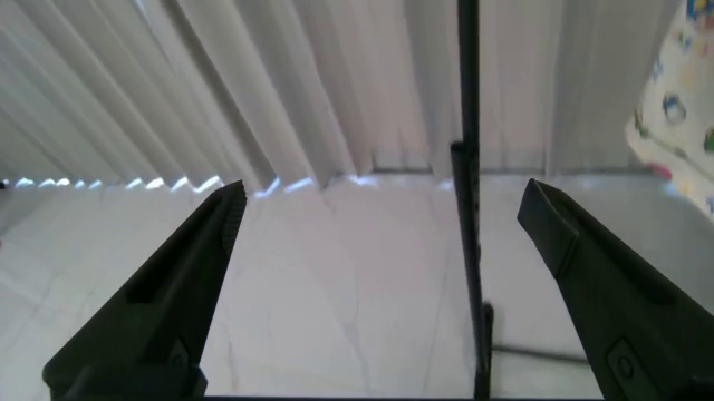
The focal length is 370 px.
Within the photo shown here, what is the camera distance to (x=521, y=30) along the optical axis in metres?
0.929

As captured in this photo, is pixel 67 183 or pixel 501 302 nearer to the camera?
pixel 501 302

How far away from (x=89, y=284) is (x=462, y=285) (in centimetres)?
142.4

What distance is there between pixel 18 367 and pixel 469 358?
147.6 cm

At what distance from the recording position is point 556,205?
180 mm

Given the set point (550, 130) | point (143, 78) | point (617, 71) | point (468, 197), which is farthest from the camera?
point (143, 78)

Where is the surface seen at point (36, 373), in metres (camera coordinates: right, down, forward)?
(-1.064, 0.569, 1.196)

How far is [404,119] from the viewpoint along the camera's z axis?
125.6 cm

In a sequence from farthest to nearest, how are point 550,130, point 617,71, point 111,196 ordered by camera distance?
point 111,196 → point 550,130 → point 617,71

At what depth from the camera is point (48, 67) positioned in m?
1.339

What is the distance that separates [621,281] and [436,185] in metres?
1.262

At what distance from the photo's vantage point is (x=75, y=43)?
1.278 metres

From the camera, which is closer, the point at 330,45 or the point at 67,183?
the point at 330,45

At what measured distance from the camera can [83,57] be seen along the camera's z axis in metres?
1.315

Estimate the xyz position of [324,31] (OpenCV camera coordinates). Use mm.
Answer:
(-89, -507, 1054)

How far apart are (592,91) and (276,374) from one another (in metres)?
1.186

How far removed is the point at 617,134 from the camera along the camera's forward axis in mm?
1067

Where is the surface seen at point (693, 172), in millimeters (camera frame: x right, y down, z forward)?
(453, -43, 475)

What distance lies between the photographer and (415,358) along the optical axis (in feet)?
3.190

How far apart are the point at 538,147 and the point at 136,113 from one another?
1507 millimetres

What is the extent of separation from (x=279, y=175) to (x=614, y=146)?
119.3 centimetres

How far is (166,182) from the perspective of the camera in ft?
5.657
